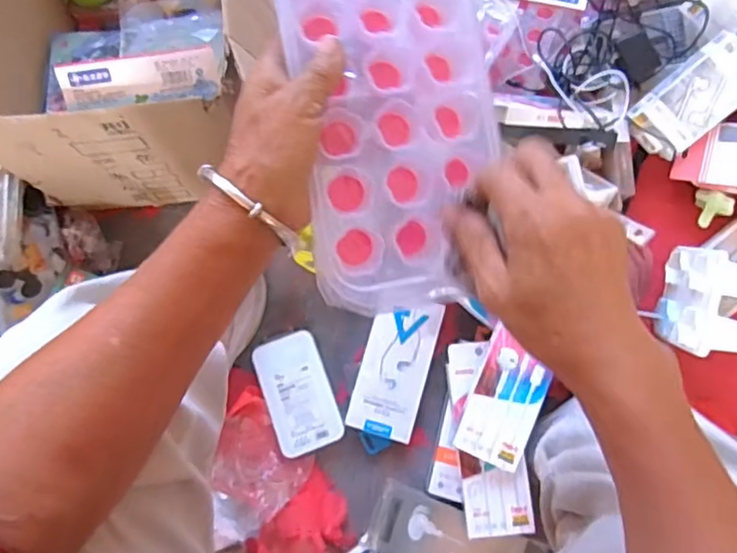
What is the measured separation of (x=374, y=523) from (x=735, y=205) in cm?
60.4

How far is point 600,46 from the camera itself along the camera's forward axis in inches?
29.66

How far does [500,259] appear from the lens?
30.1 centimetres

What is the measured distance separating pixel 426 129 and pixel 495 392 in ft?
1.44

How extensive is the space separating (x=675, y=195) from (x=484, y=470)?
435 millimetres

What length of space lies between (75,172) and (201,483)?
1.450 feet

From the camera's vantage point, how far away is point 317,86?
0.30 meters

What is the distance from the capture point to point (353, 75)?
0.33m

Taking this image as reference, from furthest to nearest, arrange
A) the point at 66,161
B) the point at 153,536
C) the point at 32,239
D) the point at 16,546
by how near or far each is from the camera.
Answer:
the point at 32,239
the point at 66,161
the point at 153,536
the point at 16,546

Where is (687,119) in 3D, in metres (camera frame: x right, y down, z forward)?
(0.398, -0.199, 0.731)

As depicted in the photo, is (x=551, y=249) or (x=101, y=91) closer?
(x=551, y=249)

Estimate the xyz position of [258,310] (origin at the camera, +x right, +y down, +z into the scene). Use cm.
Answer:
(-14.0, 4.0, 77.0)

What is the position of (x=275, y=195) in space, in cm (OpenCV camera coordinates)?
(-4.8, -4.2, 30.0)

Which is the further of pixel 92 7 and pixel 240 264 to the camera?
pixel 92 7

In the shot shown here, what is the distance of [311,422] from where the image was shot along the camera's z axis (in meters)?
0.75

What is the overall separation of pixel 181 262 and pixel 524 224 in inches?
6.52

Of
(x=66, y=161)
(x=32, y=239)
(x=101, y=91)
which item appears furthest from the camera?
(x=32, y=239)

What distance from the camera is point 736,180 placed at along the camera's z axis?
73.7 cm

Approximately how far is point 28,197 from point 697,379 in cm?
86.3

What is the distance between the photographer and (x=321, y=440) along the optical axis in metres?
0.75

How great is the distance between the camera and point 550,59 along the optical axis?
2.469 feet

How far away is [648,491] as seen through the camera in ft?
0.94

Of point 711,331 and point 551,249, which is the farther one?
point 711,331
